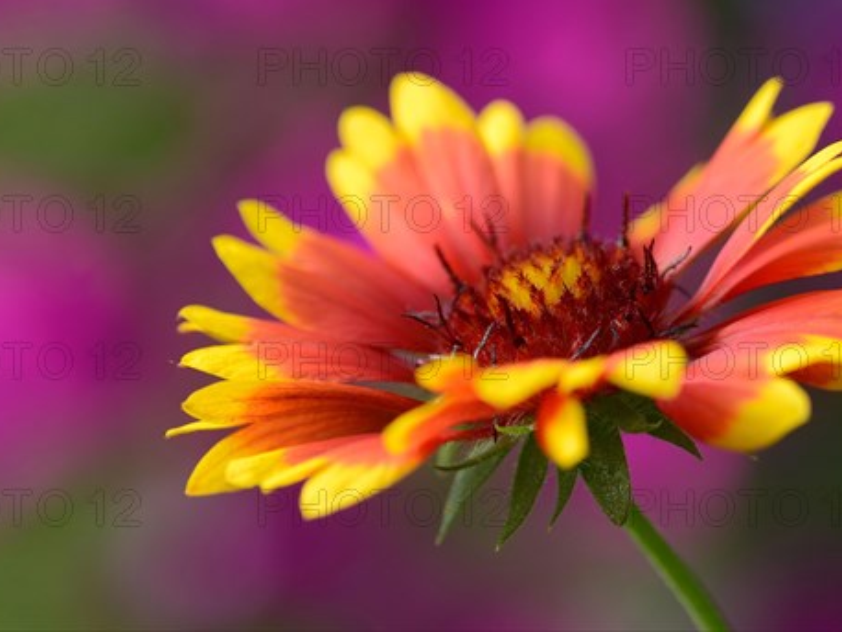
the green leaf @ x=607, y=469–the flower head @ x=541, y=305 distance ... 3 cm
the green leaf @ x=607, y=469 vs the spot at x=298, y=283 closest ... the green leaf @ x=607, y=469
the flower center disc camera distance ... 22 cm
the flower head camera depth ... 22 cm
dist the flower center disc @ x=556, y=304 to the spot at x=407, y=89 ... 4 cm
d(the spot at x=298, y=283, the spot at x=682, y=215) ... 4 cm
